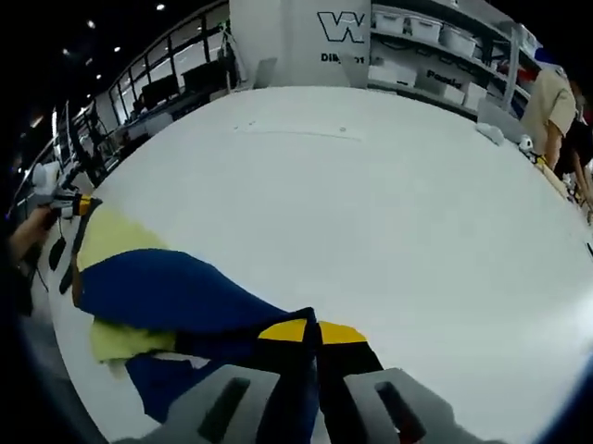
The image puts the white table at 370,203 at a depth of 19 cm.
The scene depth at the surface at 213,89 is 168 cm.
Comparing the surface at 230,240 with the garment at 176,297, the nearer to the camera is the garment at 176,297.
The Euclidean distance from the garment at 176,297 to the white table at 370,203 measures 19 cm.
Measured from the camera, the surface at 278,218 is 18 cm away.
Looking at the surface at 422,348 and the surface at 380,256, the one further back is the surface at 380,256.
